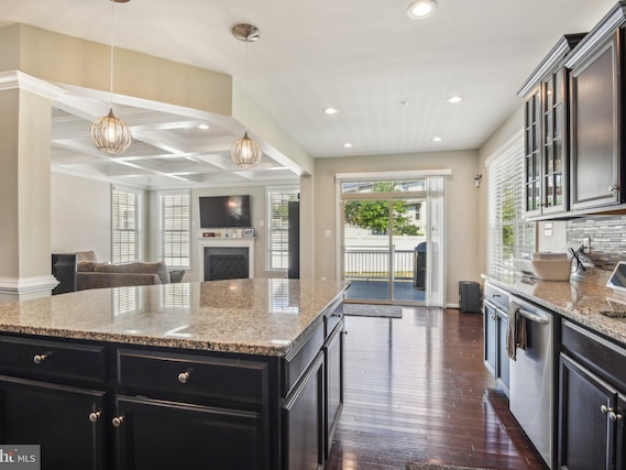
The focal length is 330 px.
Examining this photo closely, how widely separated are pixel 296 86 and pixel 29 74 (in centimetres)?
207

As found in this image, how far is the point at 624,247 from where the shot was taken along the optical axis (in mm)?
2136

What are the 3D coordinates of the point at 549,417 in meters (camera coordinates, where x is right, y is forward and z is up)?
(1.21, 1.70, -0.93)

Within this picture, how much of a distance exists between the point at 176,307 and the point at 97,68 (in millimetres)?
2189

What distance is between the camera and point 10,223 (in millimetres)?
2356

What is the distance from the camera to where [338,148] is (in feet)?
18.1

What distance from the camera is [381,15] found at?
219 cm

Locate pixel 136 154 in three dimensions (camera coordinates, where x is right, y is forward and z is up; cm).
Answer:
(-279, 532, 127)

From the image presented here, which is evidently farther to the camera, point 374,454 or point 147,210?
point 147,210

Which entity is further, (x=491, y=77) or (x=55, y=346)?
(x=491, y=77)

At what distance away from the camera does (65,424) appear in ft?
4.13

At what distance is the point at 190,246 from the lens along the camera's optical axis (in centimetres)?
838

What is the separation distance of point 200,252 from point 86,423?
715 centimetres

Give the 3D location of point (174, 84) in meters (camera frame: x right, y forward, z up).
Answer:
(-1.17, 2.84, 1.27)

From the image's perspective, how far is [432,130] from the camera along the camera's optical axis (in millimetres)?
4588

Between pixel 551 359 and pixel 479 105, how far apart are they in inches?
116

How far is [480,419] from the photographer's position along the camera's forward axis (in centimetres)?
225

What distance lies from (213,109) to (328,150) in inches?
115

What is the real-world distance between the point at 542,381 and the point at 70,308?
238cm

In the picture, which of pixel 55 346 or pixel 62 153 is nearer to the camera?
pixel 55 346

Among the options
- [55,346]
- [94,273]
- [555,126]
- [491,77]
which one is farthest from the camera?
[94,273]

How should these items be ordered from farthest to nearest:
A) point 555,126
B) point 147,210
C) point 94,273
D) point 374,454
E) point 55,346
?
point 147,210 → point 94,273 → point 555,126 → point 374,454 → point 55,346

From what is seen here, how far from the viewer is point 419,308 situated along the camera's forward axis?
560 centimetres
